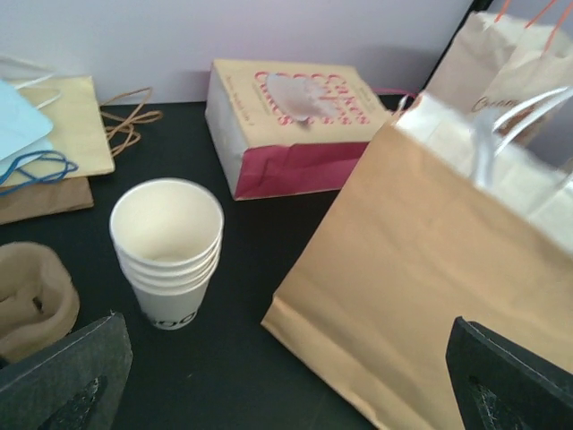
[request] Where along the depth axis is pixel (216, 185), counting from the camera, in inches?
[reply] 21.3 inches.
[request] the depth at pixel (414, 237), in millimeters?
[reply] 242 millimeters.
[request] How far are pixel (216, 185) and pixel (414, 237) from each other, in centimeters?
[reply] 36.3 centimeters.
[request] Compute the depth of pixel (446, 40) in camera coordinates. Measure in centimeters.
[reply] 84.7 centimeters.
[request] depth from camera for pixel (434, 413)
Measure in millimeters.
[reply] 308 millimeters.
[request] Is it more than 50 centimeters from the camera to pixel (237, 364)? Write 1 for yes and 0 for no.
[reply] 0
